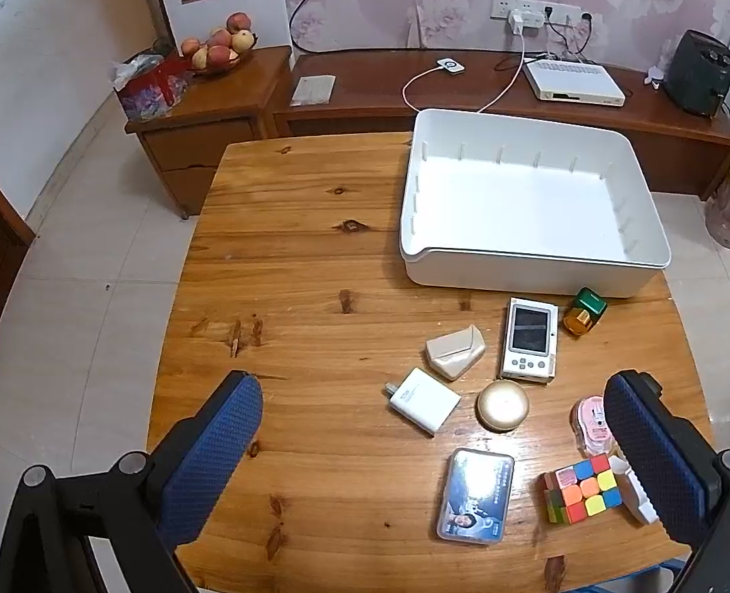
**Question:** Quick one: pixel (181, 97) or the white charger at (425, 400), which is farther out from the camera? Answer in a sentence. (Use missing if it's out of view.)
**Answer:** It would be pixel (181, 97).

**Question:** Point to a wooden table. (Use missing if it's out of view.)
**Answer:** (295, 278)

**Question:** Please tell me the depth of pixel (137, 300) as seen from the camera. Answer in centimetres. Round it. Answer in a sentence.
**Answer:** It's roughly 127 centimeters from the lens.

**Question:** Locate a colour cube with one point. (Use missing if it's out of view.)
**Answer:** (582, 488)

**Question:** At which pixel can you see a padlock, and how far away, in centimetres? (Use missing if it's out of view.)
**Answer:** missing

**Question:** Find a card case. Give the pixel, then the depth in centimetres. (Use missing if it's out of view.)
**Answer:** (475, 495), 32 centimeters

